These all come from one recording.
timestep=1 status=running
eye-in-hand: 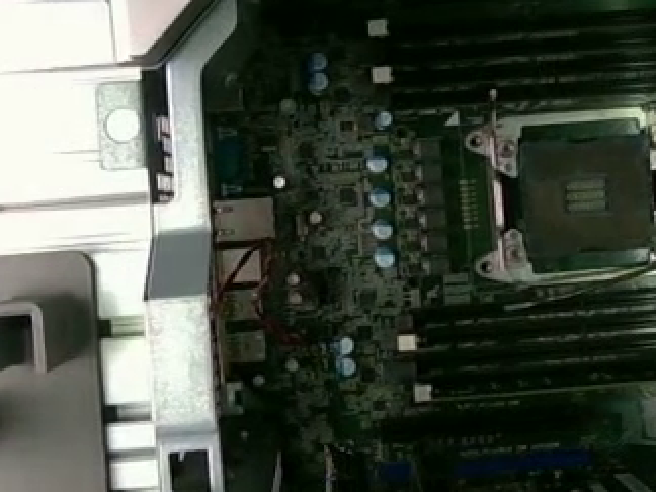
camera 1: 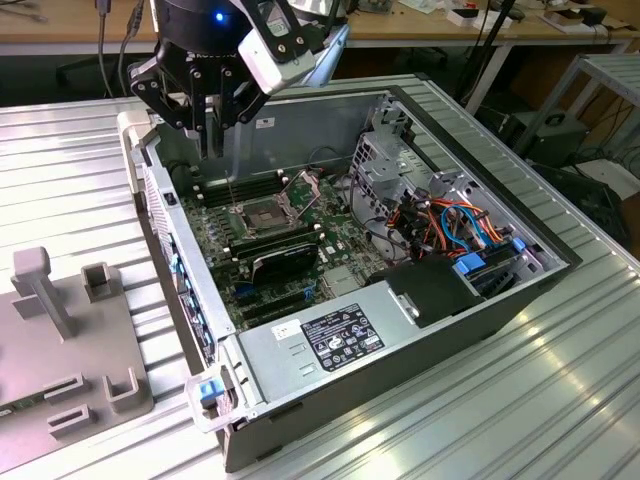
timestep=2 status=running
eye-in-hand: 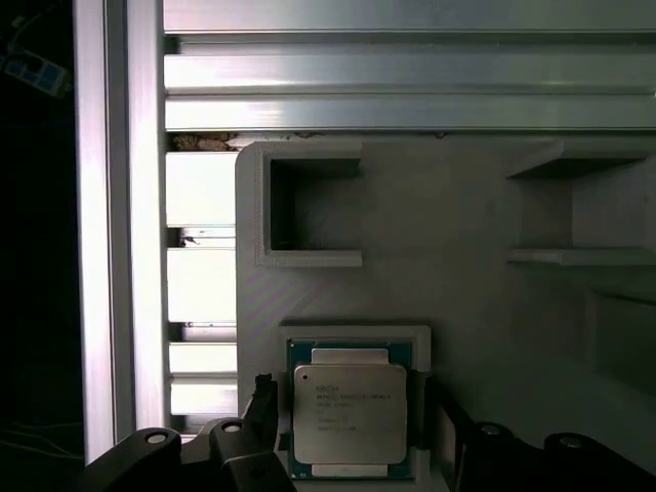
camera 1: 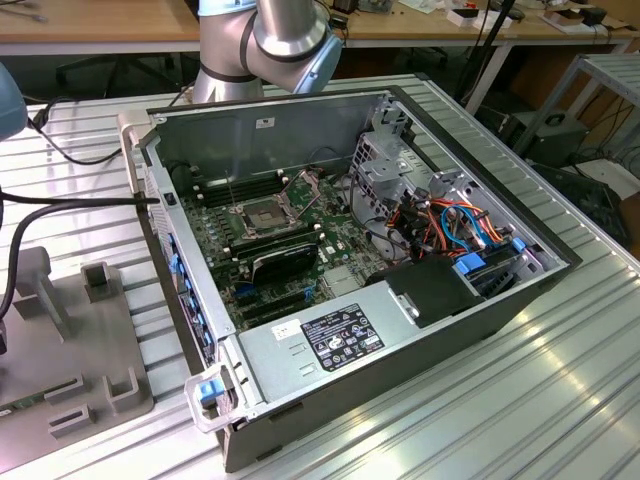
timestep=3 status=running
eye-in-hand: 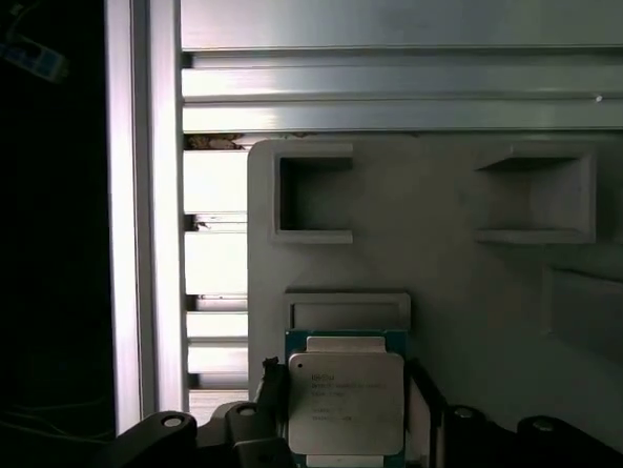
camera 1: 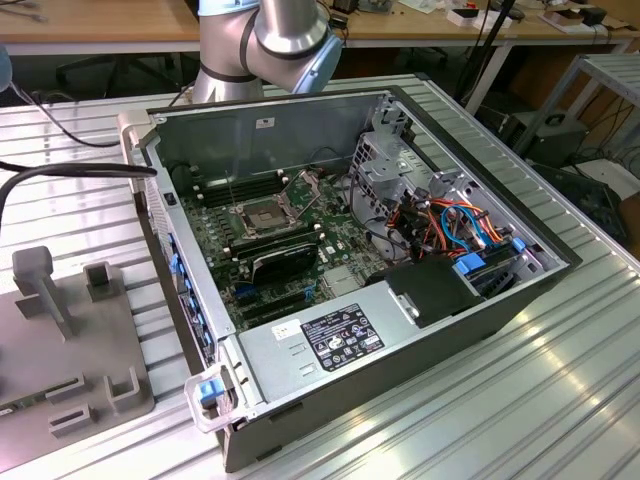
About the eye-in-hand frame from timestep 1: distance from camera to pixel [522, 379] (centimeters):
35.4
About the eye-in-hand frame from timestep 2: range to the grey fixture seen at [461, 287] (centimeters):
16.3
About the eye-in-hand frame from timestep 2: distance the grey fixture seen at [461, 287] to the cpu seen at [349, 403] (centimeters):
6.3
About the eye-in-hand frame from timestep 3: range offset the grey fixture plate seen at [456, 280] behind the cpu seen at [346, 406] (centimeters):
4.6
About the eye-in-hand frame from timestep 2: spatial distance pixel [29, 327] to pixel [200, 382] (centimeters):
107.5
